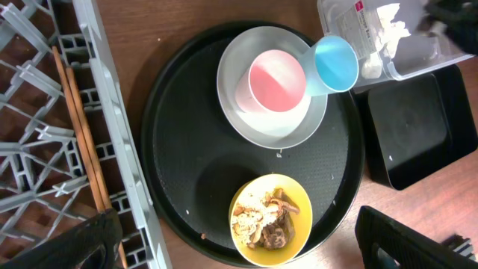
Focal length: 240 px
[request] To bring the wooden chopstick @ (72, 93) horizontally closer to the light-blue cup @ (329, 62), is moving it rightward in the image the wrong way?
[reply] no
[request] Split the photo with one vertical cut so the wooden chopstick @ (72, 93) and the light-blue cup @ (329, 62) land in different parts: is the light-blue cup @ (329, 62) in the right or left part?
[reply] right
